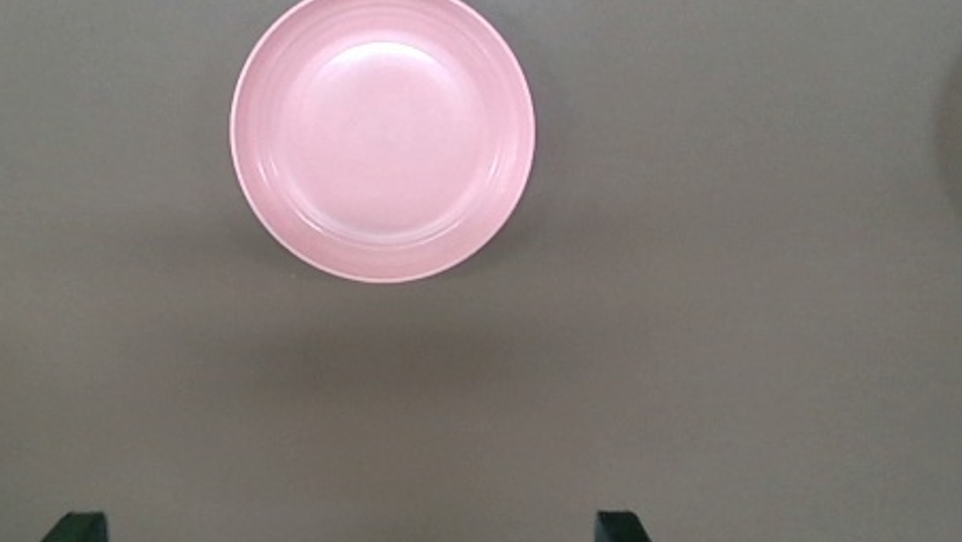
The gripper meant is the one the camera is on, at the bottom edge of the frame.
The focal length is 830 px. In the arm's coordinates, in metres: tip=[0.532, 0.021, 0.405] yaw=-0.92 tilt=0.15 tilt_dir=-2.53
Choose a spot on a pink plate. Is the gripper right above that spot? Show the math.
Pink plate: at (381, 130)
Spot straight below the gripper: (393, 170)
Error right in the image ≈ -0.007 m
Error up in the image ≈ 0.027 m
Image right, in the arm's axes = (cos(yaw), sin(yaw)) = (cos(-0.92), sin(-0.92)) = (0.606, -0.796)
Image up, in the arm's axes = (-sin(yaw), cos(yaw)) = (0.796, 0.606)
Move = error right × image right + error up × image up = -0.007 × (0.606, -0.796) + 0.027 × (0.796, 0.606) = (0.017, 0.022) m
Target = tip + move = (0.532, 0.021) + (0.017, 0.022) = (0.549, 0.043) m
Length of the move = √(0.017² + 0.022²) = 0.028 m
Lined up (within 0.02 m)? 0.028 ≥ 0.02, so no
